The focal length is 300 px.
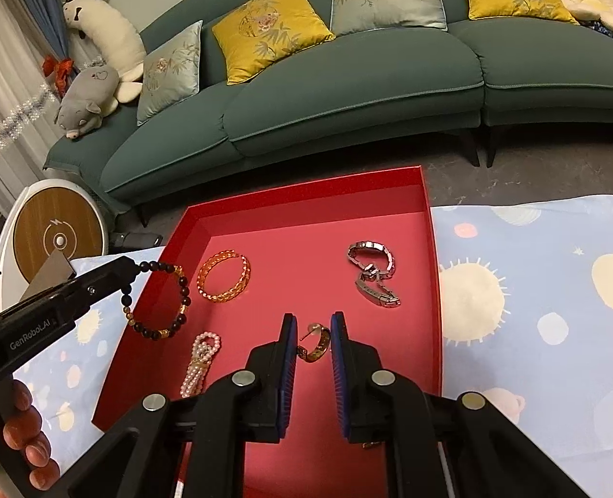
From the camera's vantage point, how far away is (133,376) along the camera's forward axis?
0.21m

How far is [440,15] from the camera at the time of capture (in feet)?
2.21

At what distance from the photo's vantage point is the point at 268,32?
84.6cm

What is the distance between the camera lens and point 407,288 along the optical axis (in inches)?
8.03

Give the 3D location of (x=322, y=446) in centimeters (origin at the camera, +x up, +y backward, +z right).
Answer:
(-12.2, -15.3, 0.9)

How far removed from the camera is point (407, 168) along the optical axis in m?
0.21

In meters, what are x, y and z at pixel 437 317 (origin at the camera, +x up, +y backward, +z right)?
(-0.037, -0.145, 0.070)

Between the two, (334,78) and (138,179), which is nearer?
(334,78)

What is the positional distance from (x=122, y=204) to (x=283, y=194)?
3.922ft

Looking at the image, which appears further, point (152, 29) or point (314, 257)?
point (152, 29)

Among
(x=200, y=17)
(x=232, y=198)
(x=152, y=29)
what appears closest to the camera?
(x=232, y=198)

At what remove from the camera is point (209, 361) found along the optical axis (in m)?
0.22

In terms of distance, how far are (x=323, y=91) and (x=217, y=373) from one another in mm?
659

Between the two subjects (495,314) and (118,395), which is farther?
(118,395)

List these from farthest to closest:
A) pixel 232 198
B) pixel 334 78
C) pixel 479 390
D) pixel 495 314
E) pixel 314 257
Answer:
pixel 334 78, pixel 232 198, pixel 314 257, pixel 495 314, pixel 479 390

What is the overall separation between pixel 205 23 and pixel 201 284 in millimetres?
1392

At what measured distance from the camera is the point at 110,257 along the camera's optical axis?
0.43 metres

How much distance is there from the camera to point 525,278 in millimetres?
167

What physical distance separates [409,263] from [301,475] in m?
0.17

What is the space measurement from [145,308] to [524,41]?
942 mm

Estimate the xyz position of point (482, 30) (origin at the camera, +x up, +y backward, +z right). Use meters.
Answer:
(0.610, -0.545, 0.491)

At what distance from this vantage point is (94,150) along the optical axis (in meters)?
1.01

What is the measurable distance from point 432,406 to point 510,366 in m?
0.12
